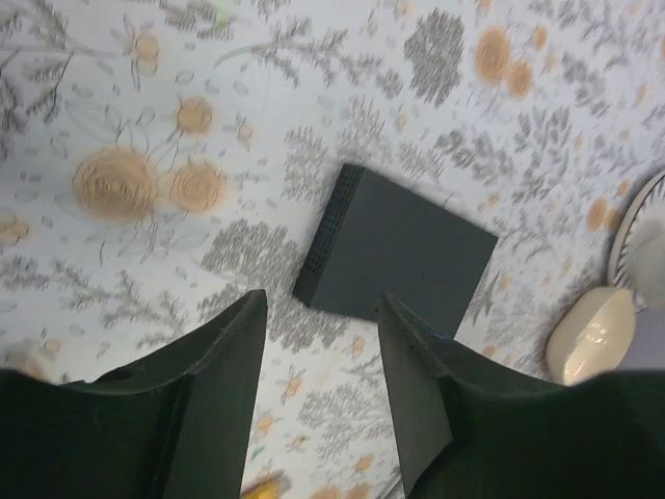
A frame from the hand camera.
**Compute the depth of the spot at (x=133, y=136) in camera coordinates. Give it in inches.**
Approximately 8.3 inches.

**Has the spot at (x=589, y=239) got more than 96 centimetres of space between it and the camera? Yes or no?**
No.

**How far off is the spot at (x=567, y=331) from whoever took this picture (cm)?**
Approximately 47.7 centimetres.

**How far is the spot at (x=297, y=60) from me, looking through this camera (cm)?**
Approximately 24.3 centimetres.

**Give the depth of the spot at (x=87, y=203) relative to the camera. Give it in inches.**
Approximately 8.2 inches.

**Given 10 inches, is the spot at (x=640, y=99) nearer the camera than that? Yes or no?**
No.

